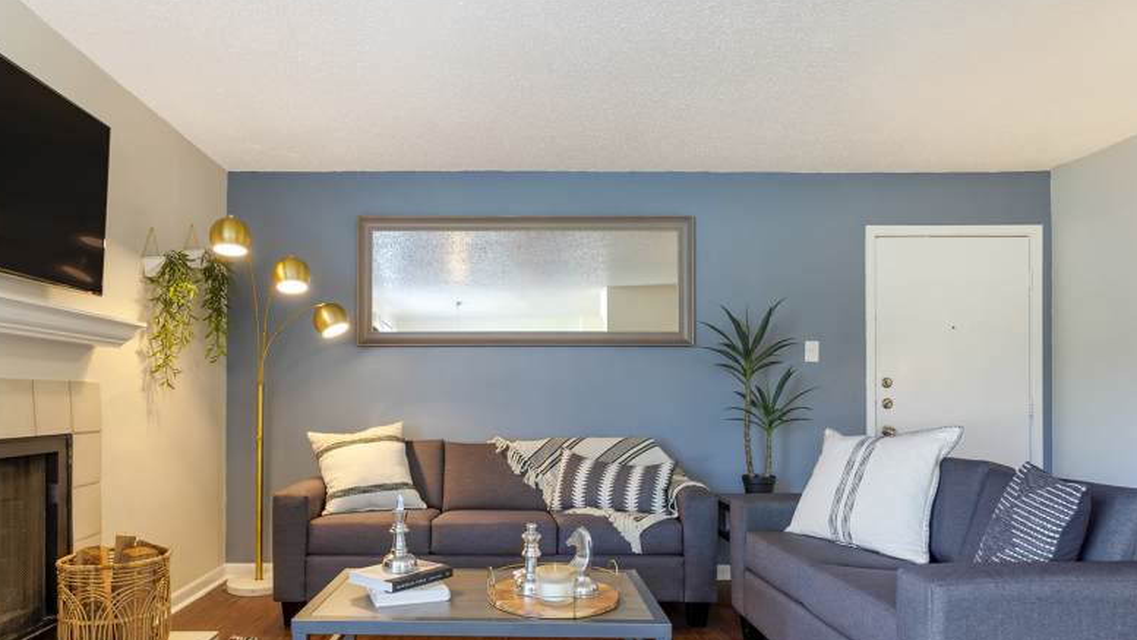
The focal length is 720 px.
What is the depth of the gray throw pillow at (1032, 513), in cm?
194.1
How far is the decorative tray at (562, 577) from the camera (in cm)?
200.4
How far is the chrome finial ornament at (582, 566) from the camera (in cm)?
209.4
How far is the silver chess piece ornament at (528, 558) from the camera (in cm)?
215.4
